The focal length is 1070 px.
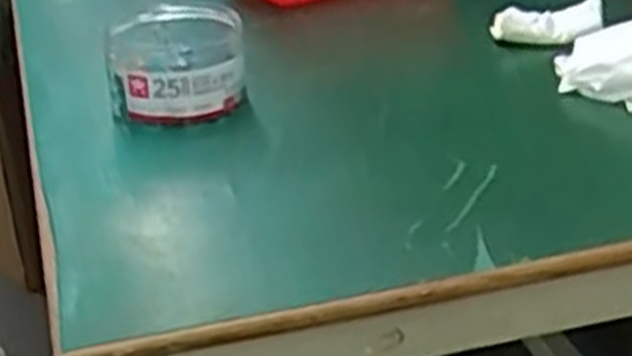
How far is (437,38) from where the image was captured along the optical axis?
45.39 inches

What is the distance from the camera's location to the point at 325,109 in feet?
2.505

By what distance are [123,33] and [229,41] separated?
8.4 centimetres

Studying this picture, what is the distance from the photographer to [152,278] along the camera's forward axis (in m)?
0.578

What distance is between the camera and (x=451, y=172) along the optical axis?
2.197ft

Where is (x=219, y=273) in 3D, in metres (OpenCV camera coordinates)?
(-0.052, 0.052, 0.574)

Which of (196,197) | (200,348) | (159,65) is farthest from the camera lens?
(159,65)

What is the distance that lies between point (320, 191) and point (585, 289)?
0.513 feet

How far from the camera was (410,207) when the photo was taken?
614mm

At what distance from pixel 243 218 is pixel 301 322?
0.326 feet

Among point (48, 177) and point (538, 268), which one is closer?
point (538, 268)

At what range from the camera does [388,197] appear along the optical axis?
0.606 metres

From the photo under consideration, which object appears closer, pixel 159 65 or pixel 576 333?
pixel 576 333

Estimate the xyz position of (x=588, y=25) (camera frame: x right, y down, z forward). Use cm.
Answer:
(22.4, -12.5, 90.0)

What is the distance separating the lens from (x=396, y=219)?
59.6 cm

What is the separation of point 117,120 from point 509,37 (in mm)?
335

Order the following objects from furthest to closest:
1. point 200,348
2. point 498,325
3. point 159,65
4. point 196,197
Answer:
point 159,65, point 196,197, point 498,325, point 200,348

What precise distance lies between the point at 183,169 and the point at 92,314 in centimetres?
16.4

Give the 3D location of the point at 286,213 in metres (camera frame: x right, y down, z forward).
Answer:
(-0.017, 0.020, 0.608)

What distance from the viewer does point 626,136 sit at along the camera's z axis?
0.754m

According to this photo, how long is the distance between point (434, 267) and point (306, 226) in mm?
74

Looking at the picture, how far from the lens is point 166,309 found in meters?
0.556
